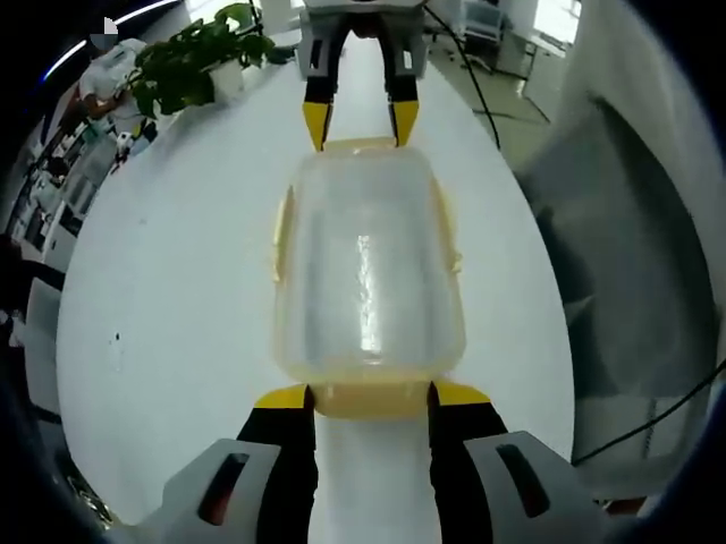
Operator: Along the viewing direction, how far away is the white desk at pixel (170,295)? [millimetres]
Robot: approximately 221 mm
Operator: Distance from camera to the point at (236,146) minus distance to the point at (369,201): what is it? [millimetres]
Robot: approximately 86 mm
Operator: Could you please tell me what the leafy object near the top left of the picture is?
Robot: It is a green plant in a pot.
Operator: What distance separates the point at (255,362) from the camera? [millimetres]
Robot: approximately 192 mm
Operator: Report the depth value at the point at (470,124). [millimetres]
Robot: approximately 308 mm
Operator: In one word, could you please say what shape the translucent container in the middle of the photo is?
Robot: Rectangular
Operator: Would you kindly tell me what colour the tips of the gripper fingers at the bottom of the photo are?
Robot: The tips of those gripper fingers are yellow.
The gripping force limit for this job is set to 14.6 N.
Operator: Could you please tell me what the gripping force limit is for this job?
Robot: The gripping force limit for this job is 14.6 N.
